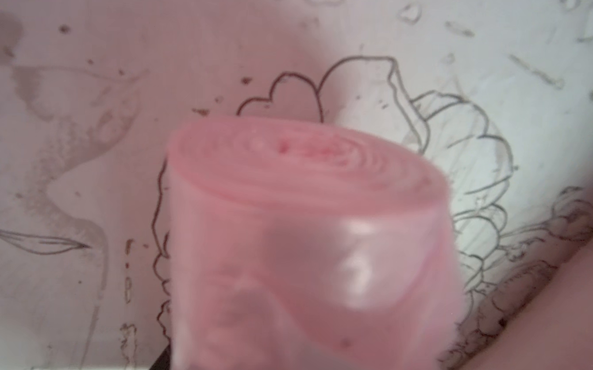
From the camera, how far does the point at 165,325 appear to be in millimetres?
86

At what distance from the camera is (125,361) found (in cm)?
8.8

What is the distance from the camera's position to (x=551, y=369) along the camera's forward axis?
0.094 meters

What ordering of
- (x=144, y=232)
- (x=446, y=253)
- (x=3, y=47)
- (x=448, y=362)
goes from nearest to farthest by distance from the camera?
(x=3, y=47) → (x=144, y=232) → (x=446, y=253) → (x=448, y=362)

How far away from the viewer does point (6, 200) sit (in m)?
0.064

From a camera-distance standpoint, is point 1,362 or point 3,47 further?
point 1,362

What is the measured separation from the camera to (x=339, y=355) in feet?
0.215

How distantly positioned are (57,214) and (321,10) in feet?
0.252

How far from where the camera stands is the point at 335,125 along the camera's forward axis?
0.076m

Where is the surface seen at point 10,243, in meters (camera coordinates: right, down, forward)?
(-0.072, 0.014, 0.067)

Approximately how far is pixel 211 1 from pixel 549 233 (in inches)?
4.73

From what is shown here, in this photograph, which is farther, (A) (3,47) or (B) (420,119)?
(B) (420,119)

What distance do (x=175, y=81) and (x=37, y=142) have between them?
0.034 meters

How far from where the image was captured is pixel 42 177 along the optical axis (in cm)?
6.4

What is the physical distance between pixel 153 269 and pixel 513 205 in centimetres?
10.8

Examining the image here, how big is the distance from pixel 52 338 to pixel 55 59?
74 mm

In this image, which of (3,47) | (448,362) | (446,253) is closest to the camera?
(3,47)

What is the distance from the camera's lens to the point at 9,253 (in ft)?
0.223

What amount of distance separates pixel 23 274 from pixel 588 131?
0.159m

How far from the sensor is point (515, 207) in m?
0.099

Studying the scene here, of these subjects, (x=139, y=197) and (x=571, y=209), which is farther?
(x=571, y=209)

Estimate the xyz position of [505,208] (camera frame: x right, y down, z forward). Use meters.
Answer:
(0.063, 0.007, 0.098)

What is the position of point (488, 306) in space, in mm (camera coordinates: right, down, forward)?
(68, 41, 114)
